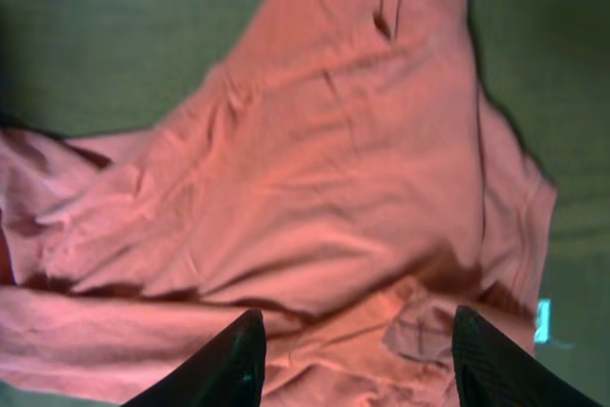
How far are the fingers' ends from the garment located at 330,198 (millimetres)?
214 mm

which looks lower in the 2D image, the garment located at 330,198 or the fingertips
the fingertips

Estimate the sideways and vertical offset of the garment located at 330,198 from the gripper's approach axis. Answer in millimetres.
left: 22 mm and down: 52 mm

